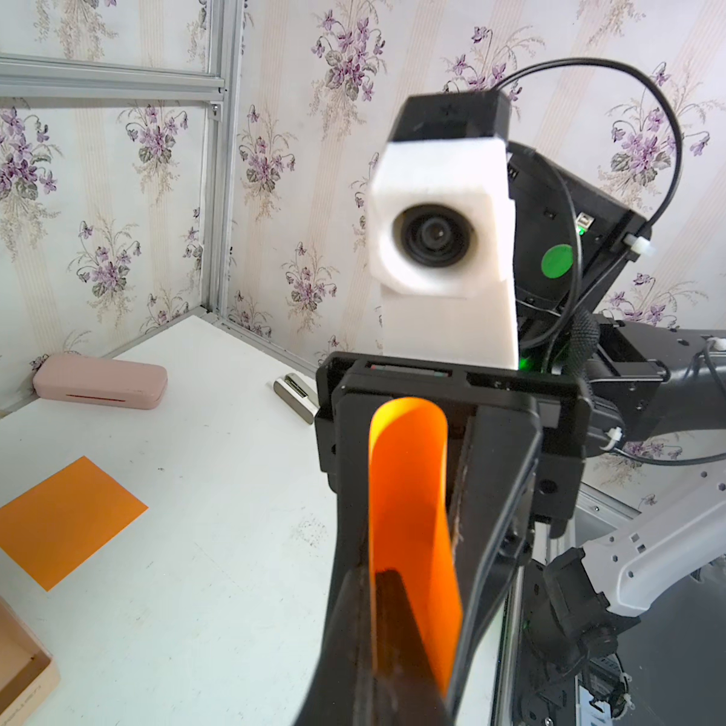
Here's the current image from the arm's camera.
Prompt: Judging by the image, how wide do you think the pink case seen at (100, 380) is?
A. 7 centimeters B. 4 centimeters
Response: A

